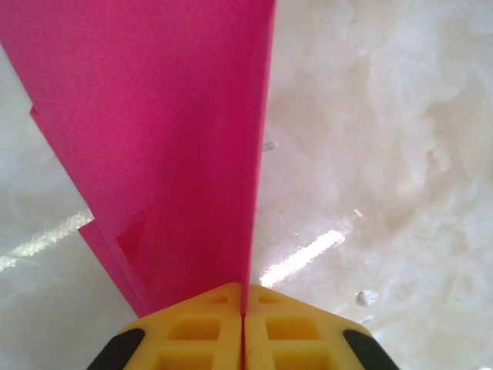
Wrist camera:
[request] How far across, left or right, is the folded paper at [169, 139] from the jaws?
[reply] Maybe 23 millimeters left.
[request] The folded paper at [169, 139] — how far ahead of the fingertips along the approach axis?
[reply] 21 millimeters.
